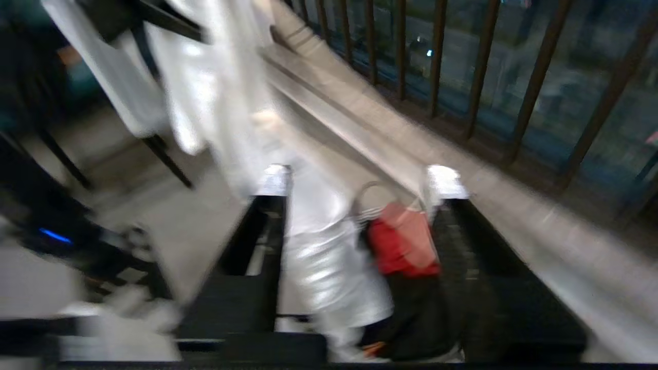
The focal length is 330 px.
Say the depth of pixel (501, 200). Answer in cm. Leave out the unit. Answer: 84.0
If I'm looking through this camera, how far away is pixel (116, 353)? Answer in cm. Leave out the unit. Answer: 35.0
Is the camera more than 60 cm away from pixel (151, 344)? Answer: No
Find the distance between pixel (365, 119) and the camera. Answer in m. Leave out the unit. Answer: 1.150
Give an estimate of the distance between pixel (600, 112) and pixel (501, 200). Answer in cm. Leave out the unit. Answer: 29.7
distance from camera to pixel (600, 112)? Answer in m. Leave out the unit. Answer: 0.604
